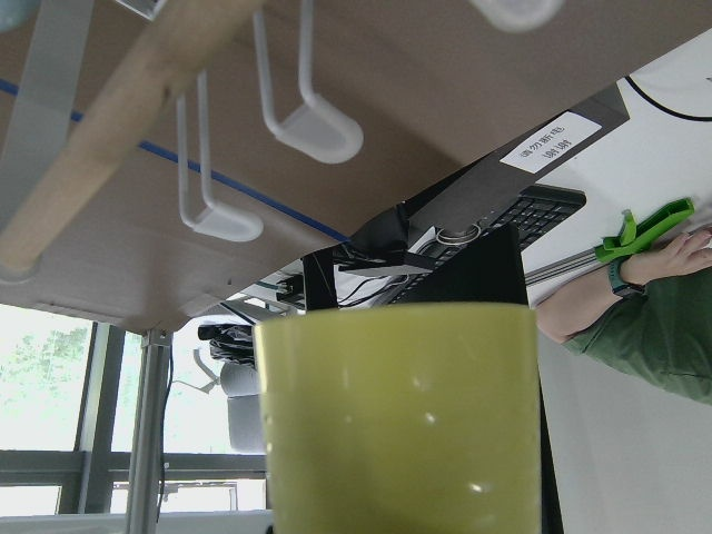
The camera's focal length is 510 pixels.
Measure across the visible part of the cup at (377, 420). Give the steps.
Real size ~ 6.8 cm
Endpoints: (264, 423), (539, 417)
Size in pixels = sqrt((539 - 264)**2 + (423 - 417)**2) = 275 px
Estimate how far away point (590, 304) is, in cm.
94.4
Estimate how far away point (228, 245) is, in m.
0.539
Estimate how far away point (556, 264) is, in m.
0.897
